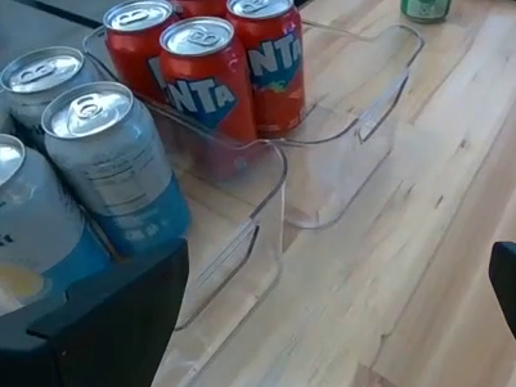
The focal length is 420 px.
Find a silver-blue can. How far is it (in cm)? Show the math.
Position in the image: (106, 147)
Edges: (74, 190), (162, 144)
Size in the image = √((162 - 74)² + (190 - 144)²) = 99 px
Physical size ≈ 6.2 cm
Distance = focal length × physical size / size in the image = 420 × 6.2 / 99 = 26.3 cm
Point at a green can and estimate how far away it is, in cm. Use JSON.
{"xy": [429, 10], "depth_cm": 54.2}
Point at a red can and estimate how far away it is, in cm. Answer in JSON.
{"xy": [265, 18], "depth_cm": 32.6}
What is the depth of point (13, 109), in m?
0.28
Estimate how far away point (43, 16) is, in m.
2.74
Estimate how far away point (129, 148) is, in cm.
25.7
